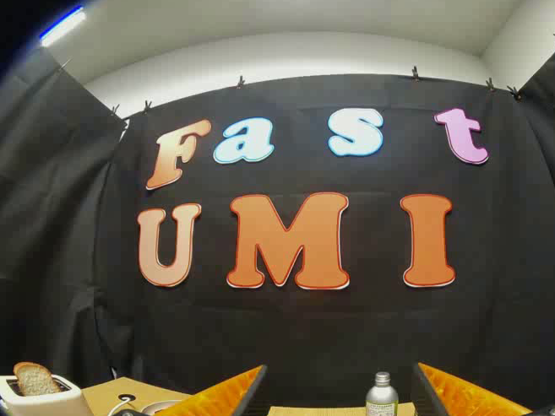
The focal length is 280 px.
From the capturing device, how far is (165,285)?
3.268 ft

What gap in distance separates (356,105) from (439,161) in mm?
468

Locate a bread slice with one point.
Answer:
(35, 380)

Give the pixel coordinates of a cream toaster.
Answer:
(47,410)

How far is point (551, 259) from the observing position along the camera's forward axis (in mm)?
546

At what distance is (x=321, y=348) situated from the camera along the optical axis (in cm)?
72.4

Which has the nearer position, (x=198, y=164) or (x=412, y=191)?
(x=412, y=191)

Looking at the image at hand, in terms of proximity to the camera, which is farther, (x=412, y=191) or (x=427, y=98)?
(x=427, y=98)

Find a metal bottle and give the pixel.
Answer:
(381, 408)

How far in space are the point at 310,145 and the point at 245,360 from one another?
914mm

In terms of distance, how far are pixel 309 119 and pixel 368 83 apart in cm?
38.3

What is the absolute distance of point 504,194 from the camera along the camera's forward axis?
72.9cm

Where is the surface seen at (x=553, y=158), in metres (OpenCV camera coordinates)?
(0.982, -0.293, 0.640)

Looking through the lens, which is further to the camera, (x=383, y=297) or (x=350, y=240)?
(x=350, y=240)

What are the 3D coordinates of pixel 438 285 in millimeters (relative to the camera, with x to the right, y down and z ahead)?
(475, 256, 692)

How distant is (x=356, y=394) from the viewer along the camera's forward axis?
2.056ft

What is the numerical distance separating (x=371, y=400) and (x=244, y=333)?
53.6cm

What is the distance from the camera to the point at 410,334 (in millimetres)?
659

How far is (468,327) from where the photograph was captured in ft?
1.994

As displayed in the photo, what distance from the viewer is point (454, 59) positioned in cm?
120.0
